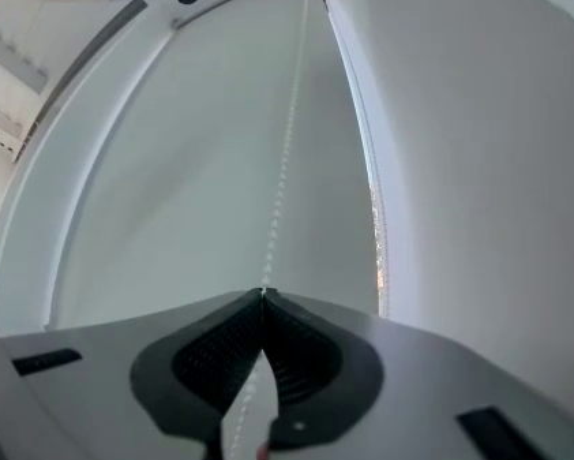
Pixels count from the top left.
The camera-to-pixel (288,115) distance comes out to 28.3 cm.
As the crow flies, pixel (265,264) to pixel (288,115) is 21.9 cm.
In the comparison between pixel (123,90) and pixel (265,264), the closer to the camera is pixel (265,264).
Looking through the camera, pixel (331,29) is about 30.9 cm away.
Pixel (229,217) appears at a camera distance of 27.5 cm.
